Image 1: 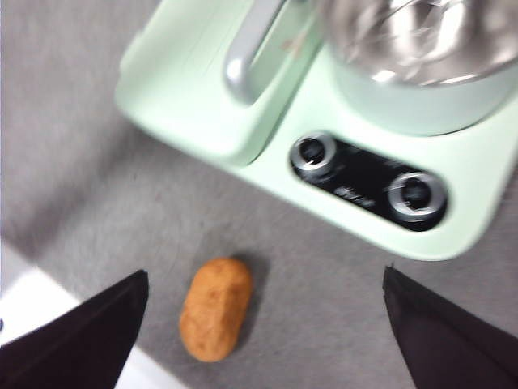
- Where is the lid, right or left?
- Right
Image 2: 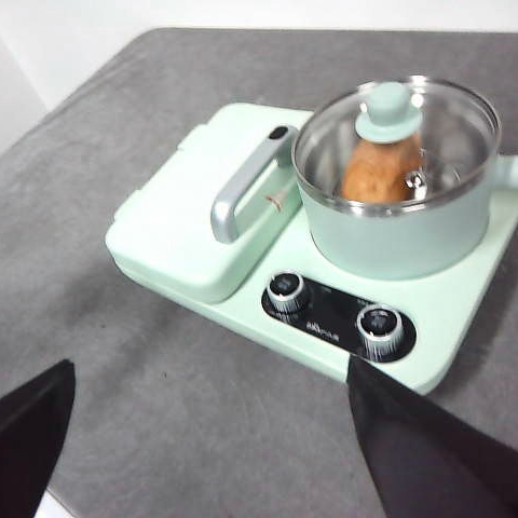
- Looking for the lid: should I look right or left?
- Right
